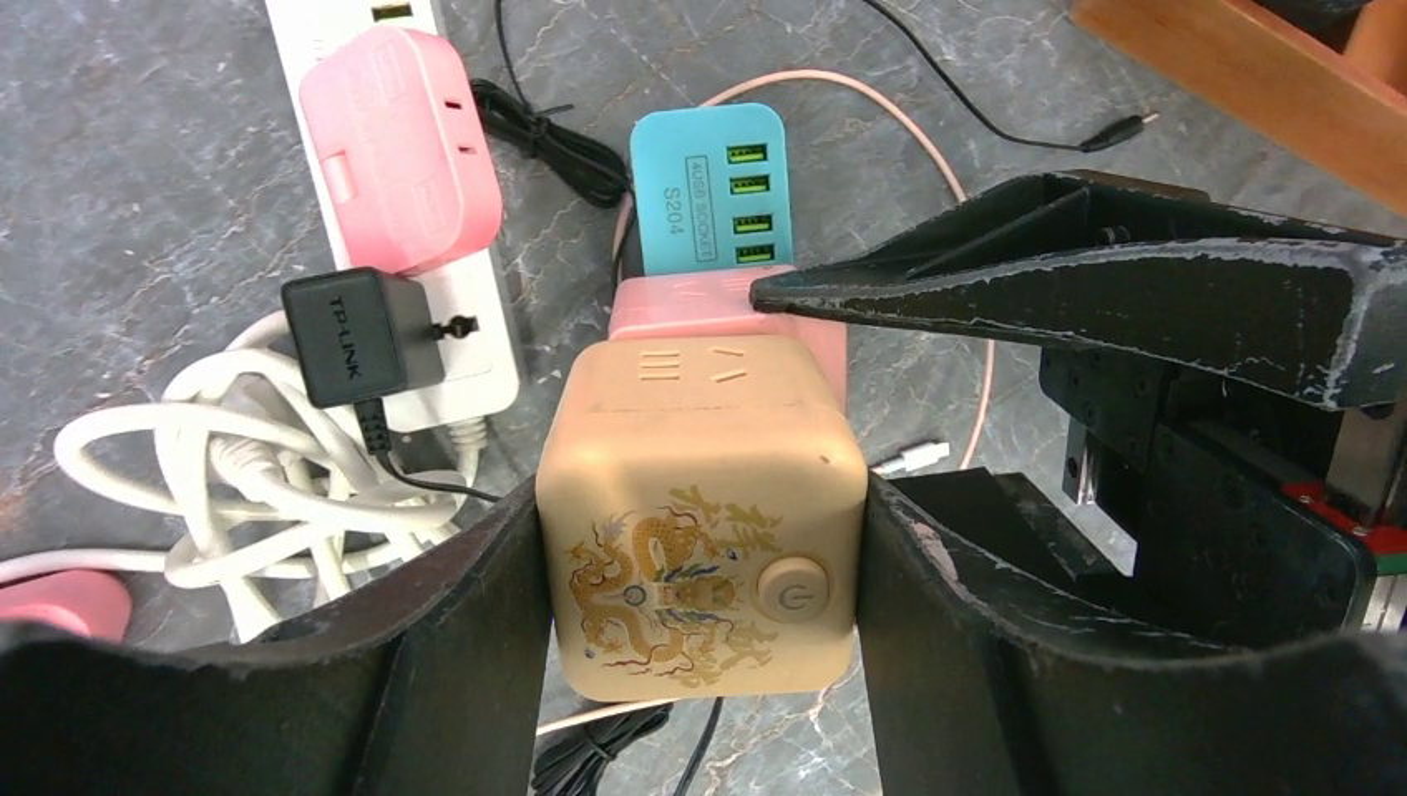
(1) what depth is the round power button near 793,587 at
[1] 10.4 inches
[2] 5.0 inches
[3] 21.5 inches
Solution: [2] 5.0 inches
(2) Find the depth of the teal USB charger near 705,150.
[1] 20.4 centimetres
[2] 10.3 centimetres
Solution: [1] 20.4 centimetres
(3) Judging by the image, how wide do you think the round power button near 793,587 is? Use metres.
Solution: 0.012 metres.
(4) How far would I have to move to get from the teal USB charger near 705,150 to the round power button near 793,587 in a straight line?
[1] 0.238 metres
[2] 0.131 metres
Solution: [2] 0.131 metres
